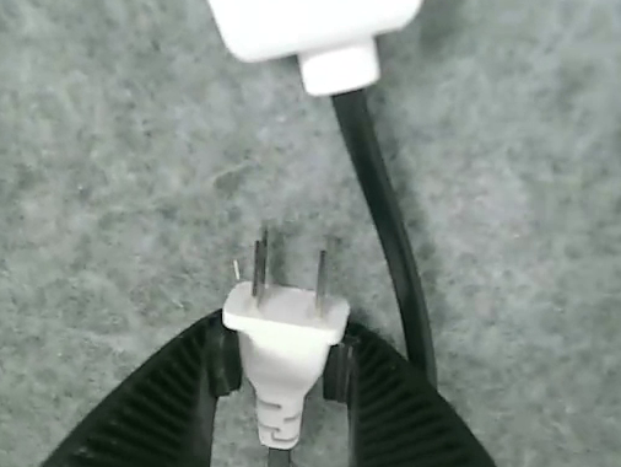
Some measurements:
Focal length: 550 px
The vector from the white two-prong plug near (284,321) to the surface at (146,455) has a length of 1.3 in.
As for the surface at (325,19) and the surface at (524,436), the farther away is the surface at (524,436).
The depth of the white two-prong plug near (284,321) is 4.2 in.
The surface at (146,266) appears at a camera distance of 4.7 in.
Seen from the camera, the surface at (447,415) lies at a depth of 3.7 in.
